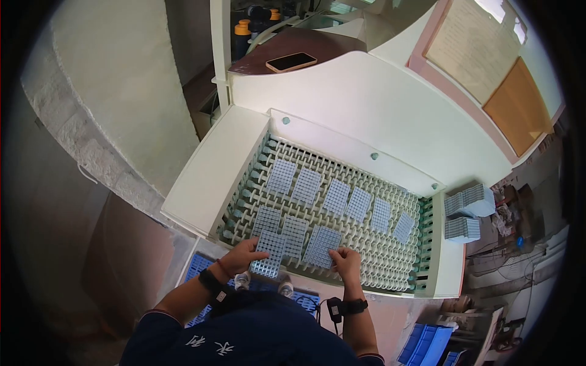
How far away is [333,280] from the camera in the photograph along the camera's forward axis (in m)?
0.480

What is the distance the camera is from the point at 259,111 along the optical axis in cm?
57.2

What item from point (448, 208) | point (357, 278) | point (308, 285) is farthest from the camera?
point (308, 285)

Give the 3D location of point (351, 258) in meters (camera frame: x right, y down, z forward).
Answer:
(0.163, 0.209, 0.429)

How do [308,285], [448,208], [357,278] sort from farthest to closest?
[308,285] > [448,208] > [357,278]

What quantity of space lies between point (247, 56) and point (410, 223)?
0.846 meters

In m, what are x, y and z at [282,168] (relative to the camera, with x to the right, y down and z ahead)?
(-0.017, -0.027, 0.604)

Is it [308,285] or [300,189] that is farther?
[308,285]

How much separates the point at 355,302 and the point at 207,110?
115.5 cm

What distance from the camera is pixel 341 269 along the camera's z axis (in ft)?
1.391

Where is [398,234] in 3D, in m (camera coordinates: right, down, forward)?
(0.391, 0.205, 0.557)

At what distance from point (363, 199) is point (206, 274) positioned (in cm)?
52.3

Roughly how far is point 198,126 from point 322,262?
1.029 m

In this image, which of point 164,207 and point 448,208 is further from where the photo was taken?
point 448,208

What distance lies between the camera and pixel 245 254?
0.407 m

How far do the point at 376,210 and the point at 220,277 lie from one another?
52.2 cm

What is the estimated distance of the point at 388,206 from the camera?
23.59 inches

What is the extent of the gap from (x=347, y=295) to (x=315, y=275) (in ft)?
0.396

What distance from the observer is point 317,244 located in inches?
19.72

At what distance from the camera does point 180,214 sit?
0.400m

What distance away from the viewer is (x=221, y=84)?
0.570 m

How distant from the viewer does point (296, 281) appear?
49.52 inches

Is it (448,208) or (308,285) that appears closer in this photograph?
(448,208)
